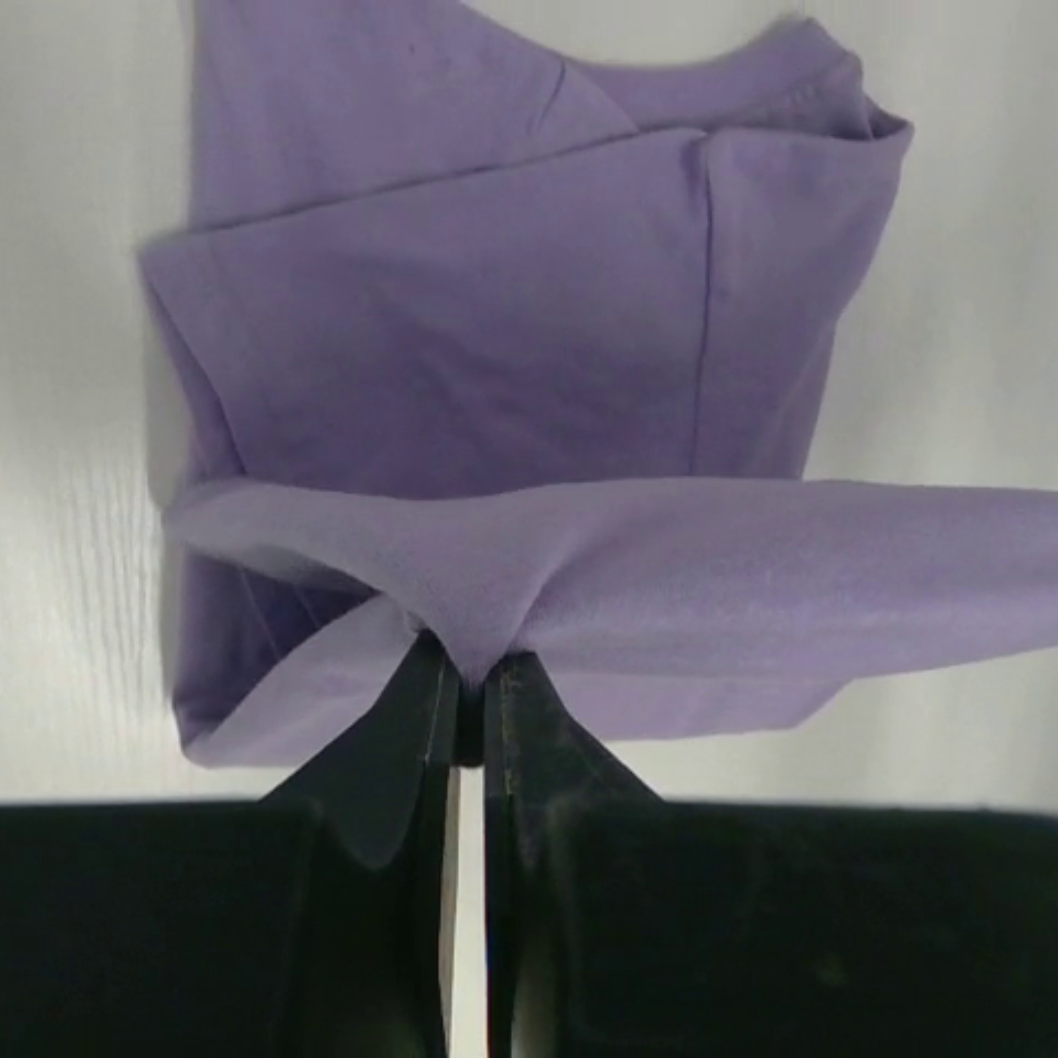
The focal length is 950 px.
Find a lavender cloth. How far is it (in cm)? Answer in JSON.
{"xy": [505, 285], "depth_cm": 30.9}
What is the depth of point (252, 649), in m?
0.303
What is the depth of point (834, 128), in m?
0.348
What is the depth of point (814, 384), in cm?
37.3
